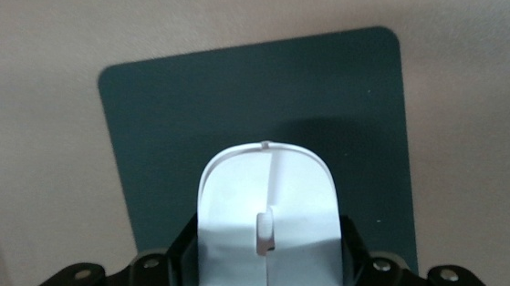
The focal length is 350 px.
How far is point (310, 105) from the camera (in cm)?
19.1
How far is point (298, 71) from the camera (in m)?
0.188
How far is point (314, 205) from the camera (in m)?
0.139
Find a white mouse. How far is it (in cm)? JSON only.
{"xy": [270, 260], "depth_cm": 13.6}
